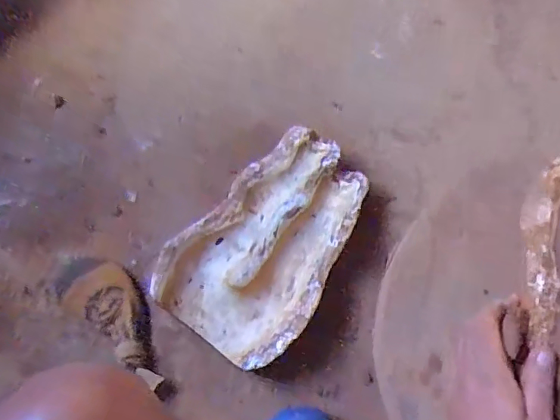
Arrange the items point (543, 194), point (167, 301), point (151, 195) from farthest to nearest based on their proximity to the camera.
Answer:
point (151, 195) → point (167, 301) → point (543, 194)

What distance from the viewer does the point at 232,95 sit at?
2.779 ft

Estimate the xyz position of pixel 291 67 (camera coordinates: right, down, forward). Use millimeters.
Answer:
(21, -256, 855)

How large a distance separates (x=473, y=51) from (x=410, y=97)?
13.7 cm

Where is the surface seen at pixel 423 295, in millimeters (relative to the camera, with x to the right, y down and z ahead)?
(136, 81, 449)

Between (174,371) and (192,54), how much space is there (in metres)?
0.526

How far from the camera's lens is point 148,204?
0.814 m

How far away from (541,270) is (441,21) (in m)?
0.605

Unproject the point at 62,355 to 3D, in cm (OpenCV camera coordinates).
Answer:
(-30.1, 20.2, 65.7)

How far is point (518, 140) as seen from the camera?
0.825 metres

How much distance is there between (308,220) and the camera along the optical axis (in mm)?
723

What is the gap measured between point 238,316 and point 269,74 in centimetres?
43.2

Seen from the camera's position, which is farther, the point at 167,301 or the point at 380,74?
the point at 380,74

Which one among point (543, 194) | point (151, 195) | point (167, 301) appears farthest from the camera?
point (151, 195)

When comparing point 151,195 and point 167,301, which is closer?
point 167,301

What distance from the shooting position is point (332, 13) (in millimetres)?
886

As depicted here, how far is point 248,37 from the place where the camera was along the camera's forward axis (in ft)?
2.845

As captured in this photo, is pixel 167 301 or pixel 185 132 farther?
pixel 185 132

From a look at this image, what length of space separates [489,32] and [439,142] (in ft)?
0.704

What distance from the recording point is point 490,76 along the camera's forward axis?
0.843m

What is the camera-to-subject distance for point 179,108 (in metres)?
0.825

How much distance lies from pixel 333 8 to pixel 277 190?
0.394 metres

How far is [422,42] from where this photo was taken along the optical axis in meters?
0.860
